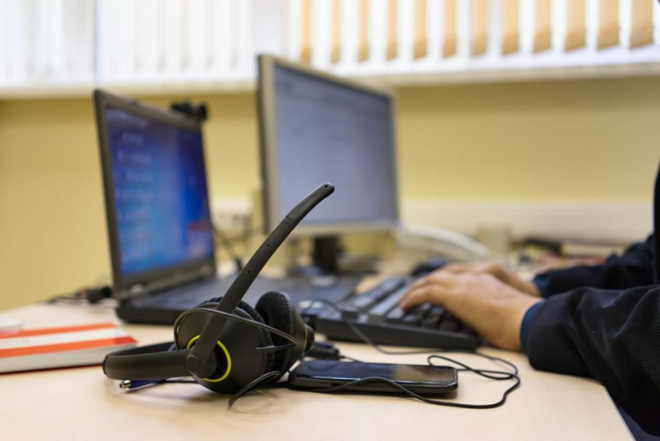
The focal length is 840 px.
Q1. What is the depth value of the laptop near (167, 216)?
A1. 43.4 inches.

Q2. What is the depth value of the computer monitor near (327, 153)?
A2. 53.2 inches.

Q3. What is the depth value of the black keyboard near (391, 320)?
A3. 34.1 inches.

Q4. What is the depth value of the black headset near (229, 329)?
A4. 26.0 inches.

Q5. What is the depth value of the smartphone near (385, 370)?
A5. 28.4 inches.

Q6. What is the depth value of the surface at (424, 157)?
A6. 72.7 inches.

